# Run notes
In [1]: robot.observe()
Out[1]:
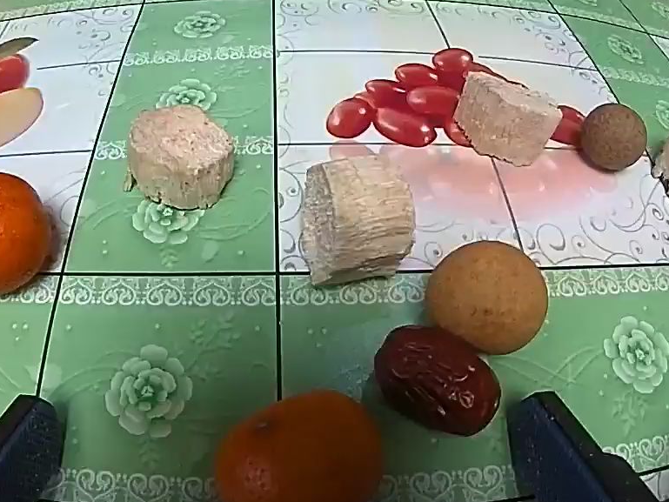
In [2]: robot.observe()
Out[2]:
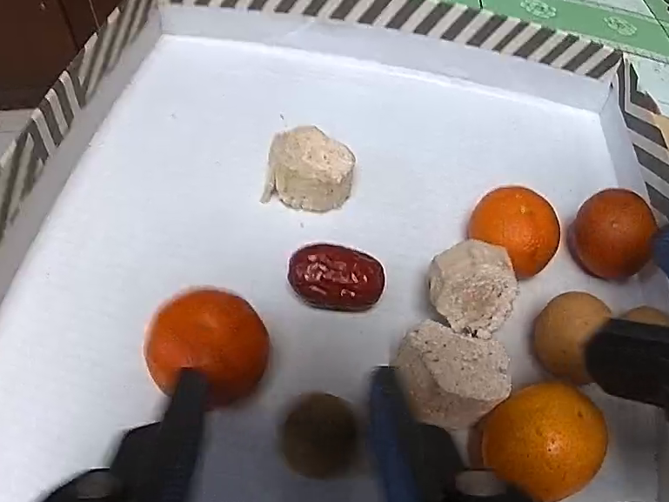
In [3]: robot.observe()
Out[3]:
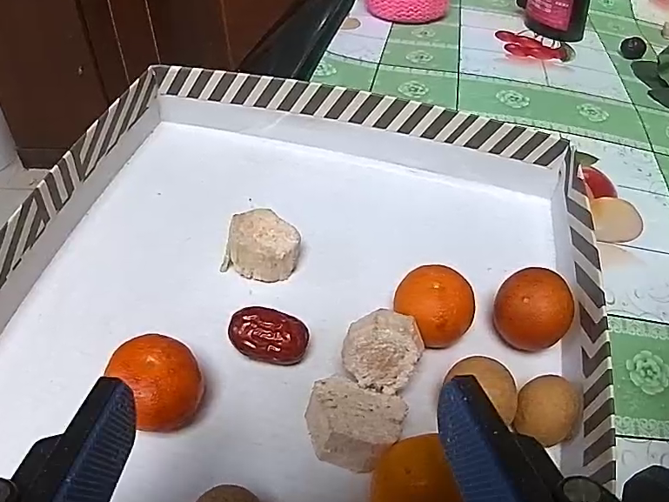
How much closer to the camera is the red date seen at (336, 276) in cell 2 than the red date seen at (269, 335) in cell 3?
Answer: 0.030 m
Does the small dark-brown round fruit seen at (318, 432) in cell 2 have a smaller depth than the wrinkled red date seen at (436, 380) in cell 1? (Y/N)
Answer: N
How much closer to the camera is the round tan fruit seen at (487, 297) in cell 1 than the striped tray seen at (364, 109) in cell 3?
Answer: 0.149 m
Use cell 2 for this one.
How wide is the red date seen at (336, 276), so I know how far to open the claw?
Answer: 0.019 m
